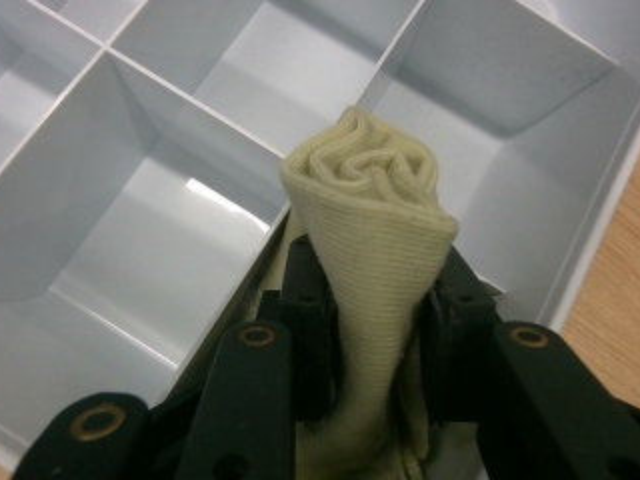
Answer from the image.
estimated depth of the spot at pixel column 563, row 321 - 77 millimetres
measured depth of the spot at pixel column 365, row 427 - 86 millimetres
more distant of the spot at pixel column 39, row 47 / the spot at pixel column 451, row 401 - The spot at pixel column 39, row 47
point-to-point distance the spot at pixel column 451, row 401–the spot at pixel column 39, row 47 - 163 millimetres
